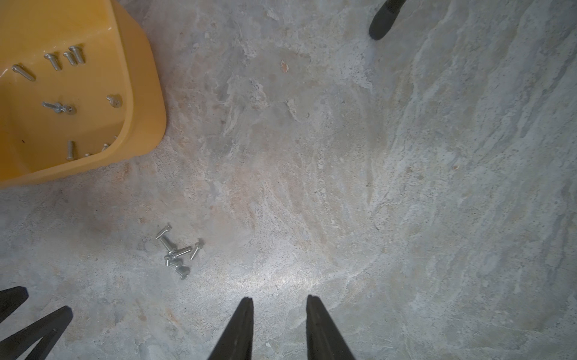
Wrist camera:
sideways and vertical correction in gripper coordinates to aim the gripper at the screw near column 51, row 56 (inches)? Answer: left 11 in, up 4 in
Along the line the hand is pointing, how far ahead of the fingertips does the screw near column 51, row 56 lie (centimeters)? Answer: 22 cm
